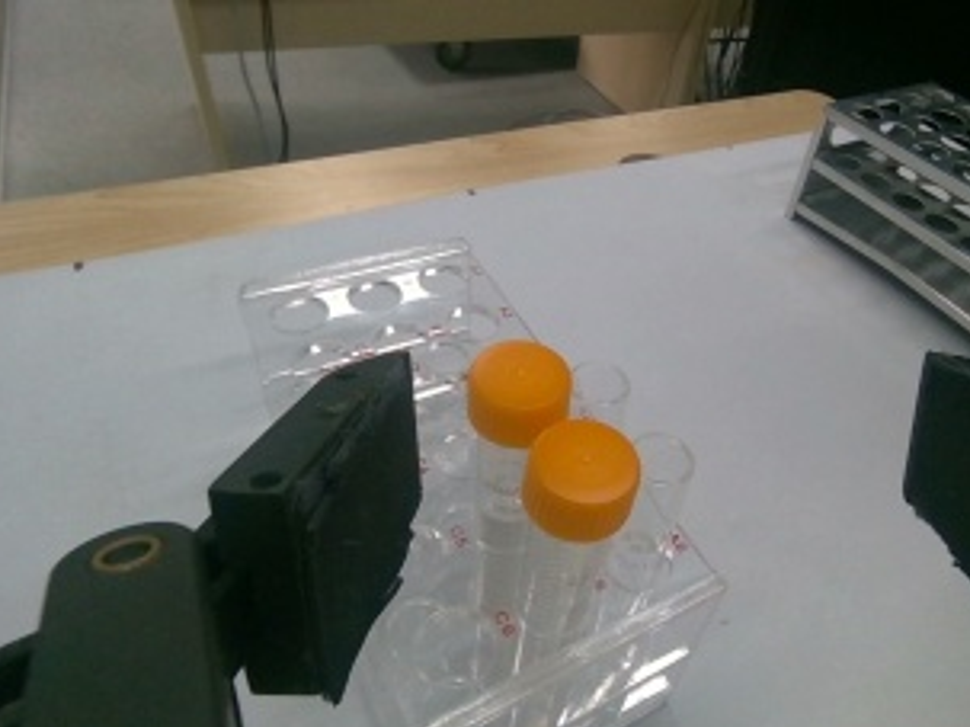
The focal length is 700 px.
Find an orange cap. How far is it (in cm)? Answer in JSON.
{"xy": [581, 485], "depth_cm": 12.1}
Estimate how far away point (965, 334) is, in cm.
37.4
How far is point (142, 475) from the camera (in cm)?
24.8
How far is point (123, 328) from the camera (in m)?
0.298
